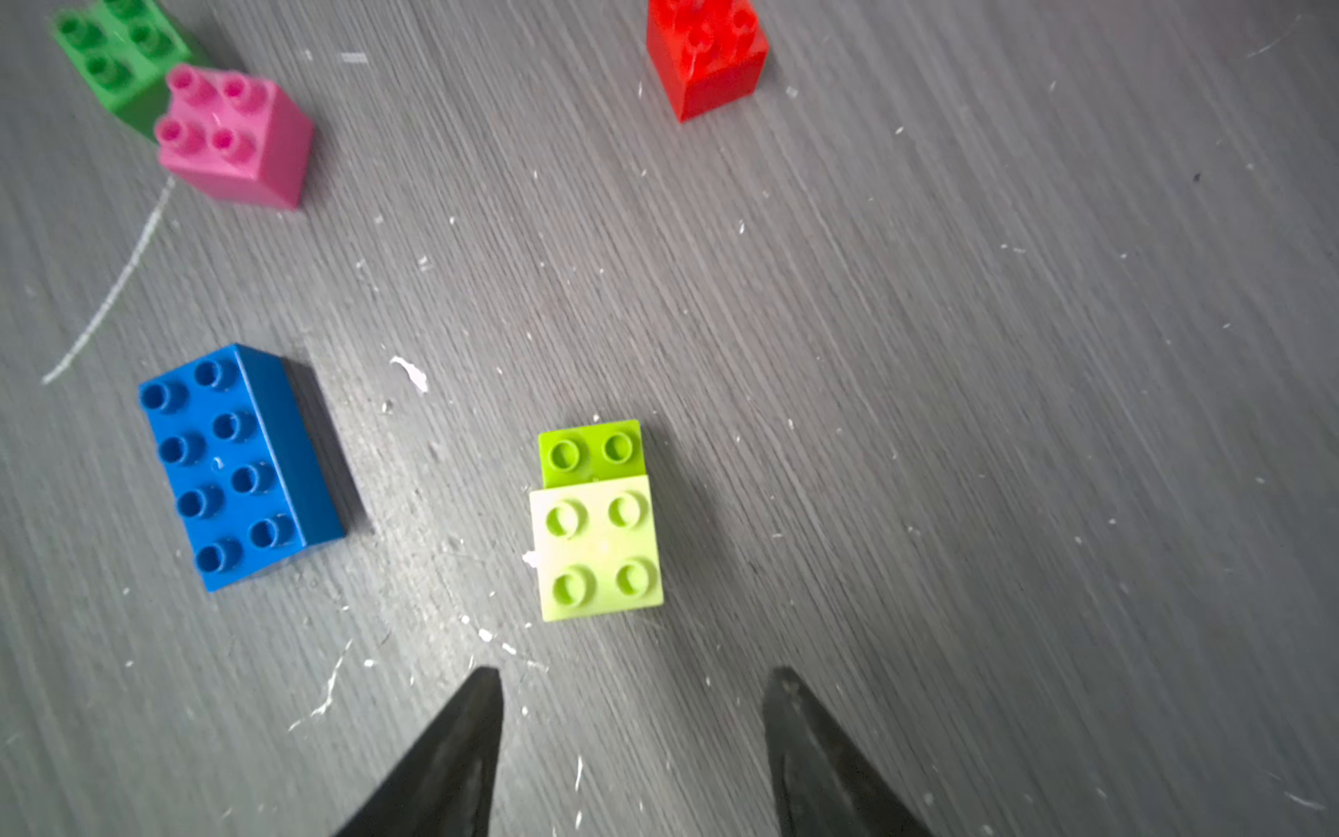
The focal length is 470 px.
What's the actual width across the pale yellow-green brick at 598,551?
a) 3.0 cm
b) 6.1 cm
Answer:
a)
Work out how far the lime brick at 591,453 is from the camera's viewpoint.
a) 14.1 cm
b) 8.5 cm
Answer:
a)
